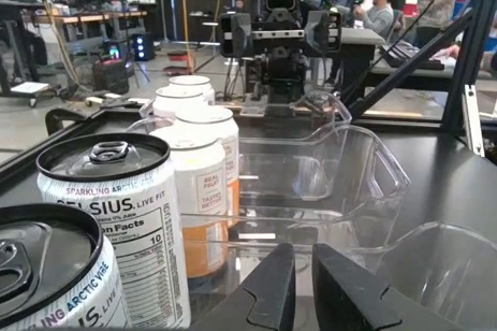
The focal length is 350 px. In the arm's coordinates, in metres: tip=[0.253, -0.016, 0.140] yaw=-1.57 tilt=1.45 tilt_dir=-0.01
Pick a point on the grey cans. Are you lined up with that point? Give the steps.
Grey cans: at (107, 216)
Where the gripper would land if lowered straight down: below the image
Gap right in the image ≈ -0.079 m
Gap up in the image ≈ 0.032 m
Image right, in the arm's axes = (cos(yaw), sin(yaw)) = (cos(-1.57), sin(-1.57)) = (0.001, -1.000)
Image up, in the arm's axes = (-sin(yaw), cos(yaw)) = (1.000, 0.001)
Move = gap right · image right + gap up · image up = -0.079 · (0.001, -1.000) + 0.032 · (1.000, 0.001) = (0.032, 0.079) m
Goal = tip + move = (0.253, -0.016) + (0.032, 0.079) = (0.285, 0.063) m
Distance to move = √(0.032² + 0.079²) = 0.085 m
Lined up (within 0.02 m)? 0.085 ≥ 0.02, so no
